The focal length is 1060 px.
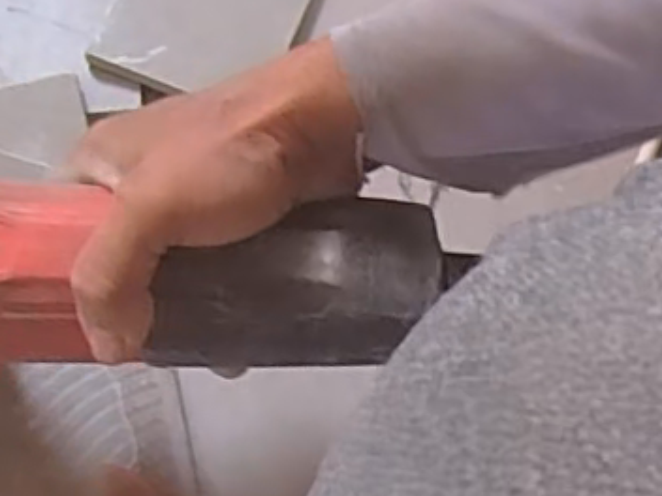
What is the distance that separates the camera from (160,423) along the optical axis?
46.2 centimetres

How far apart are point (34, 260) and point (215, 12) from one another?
0.245 m

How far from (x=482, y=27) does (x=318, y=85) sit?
2.09 inches

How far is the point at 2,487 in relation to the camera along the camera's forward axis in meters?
0.418

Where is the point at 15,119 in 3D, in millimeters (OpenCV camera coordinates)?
(-151, -62, 499)

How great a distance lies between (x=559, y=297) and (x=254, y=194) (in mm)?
226

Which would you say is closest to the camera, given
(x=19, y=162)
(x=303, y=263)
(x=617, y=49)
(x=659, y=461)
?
(x=659, y=461)

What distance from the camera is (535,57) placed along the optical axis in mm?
321

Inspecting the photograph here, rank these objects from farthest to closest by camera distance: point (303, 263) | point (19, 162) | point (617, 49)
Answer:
1. point (19, 162)
2. point (303, 263)
3. point (617, 49)

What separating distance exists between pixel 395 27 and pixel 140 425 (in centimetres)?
21.9

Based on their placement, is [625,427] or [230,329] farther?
[230,329]

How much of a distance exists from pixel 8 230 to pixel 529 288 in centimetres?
26.0

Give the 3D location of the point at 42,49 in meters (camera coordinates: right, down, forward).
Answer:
(-0.144, -0.099, 0.519)

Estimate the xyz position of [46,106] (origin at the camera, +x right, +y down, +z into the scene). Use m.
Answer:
(-0.138, -0.069, 0.504)

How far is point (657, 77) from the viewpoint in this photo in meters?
0.320

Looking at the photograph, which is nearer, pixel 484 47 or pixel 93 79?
pixel 484 47

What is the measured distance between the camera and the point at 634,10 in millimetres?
309

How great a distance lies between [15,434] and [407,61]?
228 millimetres

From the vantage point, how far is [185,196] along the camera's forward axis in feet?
1.056

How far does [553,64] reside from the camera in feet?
1.055

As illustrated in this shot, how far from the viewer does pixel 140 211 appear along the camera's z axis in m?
0.320

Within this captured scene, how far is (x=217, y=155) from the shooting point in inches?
12.82

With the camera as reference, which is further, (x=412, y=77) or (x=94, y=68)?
(x=94, y=68)
